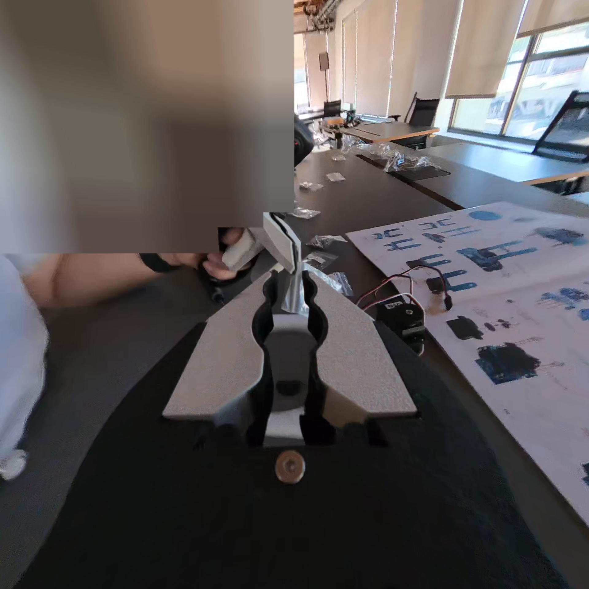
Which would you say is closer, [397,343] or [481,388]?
[397,343]

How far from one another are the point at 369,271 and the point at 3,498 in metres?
0.376

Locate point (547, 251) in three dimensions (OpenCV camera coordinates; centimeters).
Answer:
(29.2, -5.0, 28.5)

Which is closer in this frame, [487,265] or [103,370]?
[103,370]

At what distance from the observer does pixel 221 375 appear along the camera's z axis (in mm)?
74

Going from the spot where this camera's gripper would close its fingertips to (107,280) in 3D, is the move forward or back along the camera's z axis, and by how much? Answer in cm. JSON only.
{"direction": "forward", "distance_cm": 16.8}

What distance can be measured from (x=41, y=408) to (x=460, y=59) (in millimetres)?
5985

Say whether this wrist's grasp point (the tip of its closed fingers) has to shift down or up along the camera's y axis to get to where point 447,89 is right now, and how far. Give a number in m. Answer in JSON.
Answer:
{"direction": "up", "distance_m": 3.463}

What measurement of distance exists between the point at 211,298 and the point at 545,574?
0.316 metres

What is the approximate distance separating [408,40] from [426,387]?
7078 mm

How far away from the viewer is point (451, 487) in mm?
47

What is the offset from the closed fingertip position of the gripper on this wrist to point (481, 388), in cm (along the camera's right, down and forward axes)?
(14.4, 8.5, 3.5)

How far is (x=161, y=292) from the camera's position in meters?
0.349

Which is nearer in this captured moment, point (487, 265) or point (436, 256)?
point (487, 265)

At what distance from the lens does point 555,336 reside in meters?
0.212

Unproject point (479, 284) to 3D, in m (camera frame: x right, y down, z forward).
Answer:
(0.200, -0.011, 0.267)

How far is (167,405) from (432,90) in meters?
6.196

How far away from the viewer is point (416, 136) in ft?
9.082

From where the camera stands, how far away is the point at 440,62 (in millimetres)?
4105

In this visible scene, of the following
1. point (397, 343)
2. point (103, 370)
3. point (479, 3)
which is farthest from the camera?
point (479, 3)

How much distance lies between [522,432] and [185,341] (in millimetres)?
217

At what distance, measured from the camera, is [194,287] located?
1.137 ft

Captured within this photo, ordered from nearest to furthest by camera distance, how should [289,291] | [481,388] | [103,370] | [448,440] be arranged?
[448,440], [289,291], [481,388], [103,370]

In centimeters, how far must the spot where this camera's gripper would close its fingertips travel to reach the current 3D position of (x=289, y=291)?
1.8

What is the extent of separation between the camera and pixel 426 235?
0.373m

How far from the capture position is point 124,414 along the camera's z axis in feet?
0.209

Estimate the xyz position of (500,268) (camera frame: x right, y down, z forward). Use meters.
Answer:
(0.230, -0.029, 0.277)
